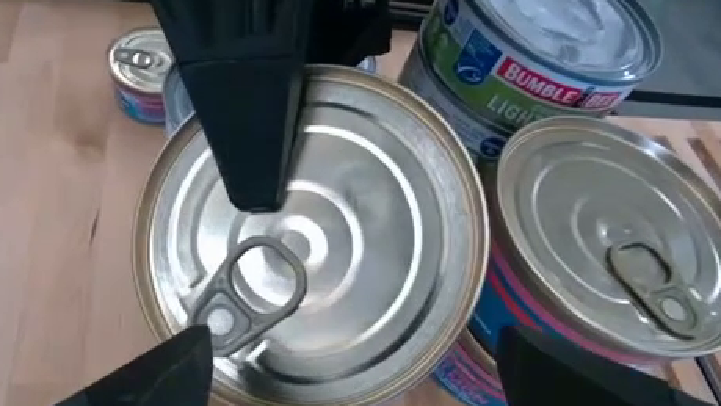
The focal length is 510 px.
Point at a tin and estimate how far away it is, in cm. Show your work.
Pixel: (378, 223)
Edges: (150, 322), (477, 174)
Span in pixels = sqrt((477 - 150)^2 + (322 - 174)^2) = 359 px
True span ≈ 8.7 cm
Distance from the camera = focal length * true span / span in pixels = 510 * 8.7 / 359 = 12.4 cm
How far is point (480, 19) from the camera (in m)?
0.168
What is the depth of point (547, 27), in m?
0.172
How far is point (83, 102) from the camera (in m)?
0.466
